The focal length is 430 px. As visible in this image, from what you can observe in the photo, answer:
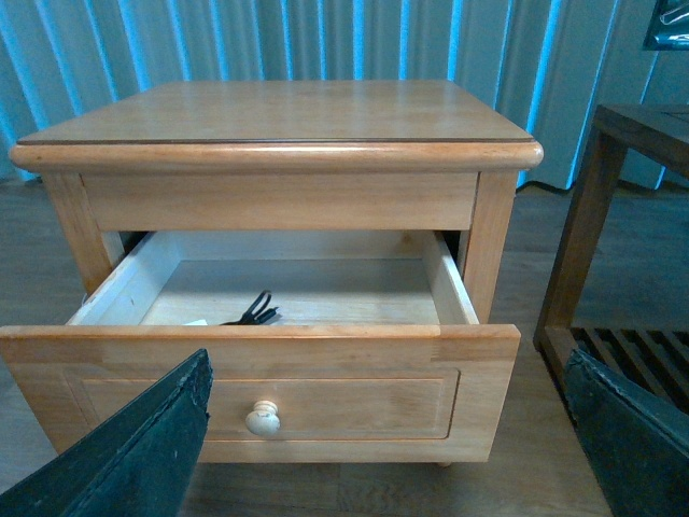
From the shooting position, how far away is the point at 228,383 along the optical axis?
319 mm

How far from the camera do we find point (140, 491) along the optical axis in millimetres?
70

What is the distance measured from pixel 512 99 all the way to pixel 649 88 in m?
0.397

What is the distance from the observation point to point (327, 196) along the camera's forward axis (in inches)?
15.95

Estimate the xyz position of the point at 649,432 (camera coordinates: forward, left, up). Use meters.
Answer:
(0.074, -0.053, -0.030)

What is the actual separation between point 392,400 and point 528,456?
17.88 inches

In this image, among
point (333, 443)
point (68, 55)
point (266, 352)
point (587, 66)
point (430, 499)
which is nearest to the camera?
point (266, 352)

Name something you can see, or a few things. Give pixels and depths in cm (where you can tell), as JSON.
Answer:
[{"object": "black cable", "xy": [251, 312]}, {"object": "dark wooden side table", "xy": [587, 215], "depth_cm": 69.3}, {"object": "drawer", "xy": [323, 400], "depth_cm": 32.8}]

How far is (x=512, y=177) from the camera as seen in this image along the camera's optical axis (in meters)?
0.398

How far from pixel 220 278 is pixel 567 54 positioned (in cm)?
132.4

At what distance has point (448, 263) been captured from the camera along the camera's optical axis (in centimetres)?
44.5

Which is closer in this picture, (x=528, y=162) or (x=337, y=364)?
(x=337, y=364)

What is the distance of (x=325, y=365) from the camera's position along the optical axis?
31.0 cm

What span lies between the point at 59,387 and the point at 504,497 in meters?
0.576

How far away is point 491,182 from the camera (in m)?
0.399

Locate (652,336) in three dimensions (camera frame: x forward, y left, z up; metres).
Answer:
(0.812, -0.589, -0.139)

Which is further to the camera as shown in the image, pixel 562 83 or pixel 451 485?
pixel 562 83

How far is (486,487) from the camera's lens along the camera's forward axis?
0.617m
